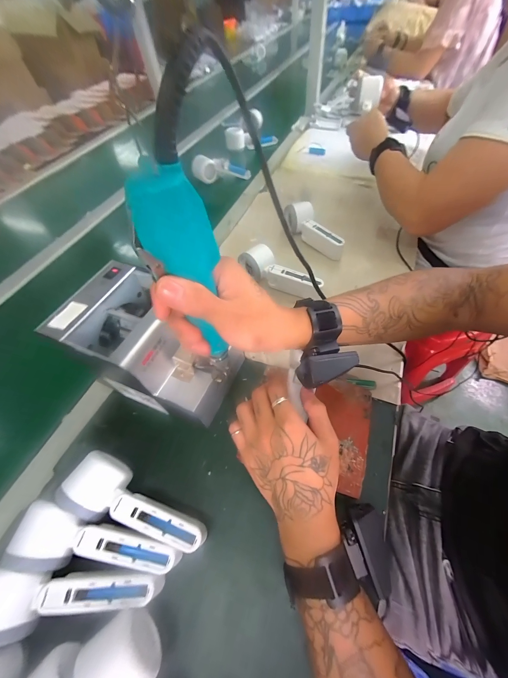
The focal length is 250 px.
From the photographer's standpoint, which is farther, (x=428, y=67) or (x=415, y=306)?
(x=428, y=67)

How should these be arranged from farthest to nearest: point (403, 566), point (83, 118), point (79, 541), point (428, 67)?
point (428, 67), point (83, 118), point (403, 566), point (79, 541)

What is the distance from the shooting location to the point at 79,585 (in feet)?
0.778

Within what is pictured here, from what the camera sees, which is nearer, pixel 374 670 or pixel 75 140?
pixel 374 670

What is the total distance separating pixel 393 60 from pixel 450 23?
7.92 inches

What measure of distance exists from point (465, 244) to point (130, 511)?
73.6cm

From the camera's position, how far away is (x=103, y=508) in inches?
10.88

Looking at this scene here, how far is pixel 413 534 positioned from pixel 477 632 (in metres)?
0.105

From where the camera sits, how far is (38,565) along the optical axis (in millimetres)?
245

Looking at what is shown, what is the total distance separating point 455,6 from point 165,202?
164.5 cm

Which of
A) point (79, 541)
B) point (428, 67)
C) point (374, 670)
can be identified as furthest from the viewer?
point (428, 67)

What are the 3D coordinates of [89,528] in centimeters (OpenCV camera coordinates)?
(-16.7, 19.7, 26.2)

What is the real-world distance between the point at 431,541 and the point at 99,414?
50.2 cm

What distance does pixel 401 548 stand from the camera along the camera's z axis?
13.75 inches

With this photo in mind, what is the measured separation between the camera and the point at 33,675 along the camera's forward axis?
0.682 ft

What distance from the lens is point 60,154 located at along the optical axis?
37.68 inches

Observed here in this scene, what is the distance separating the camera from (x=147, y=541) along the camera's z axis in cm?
25.4

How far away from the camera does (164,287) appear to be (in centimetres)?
17.7

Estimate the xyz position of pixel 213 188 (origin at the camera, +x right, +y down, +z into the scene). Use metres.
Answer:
(-0.108, -0.421, 0.748)

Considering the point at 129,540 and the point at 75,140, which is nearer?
the point at 129,540

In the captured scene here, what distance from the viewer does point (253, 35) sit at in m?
1.962

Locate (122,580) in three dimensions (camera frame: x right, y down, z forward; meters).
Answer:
(-0.124, 0.231, 0.238)
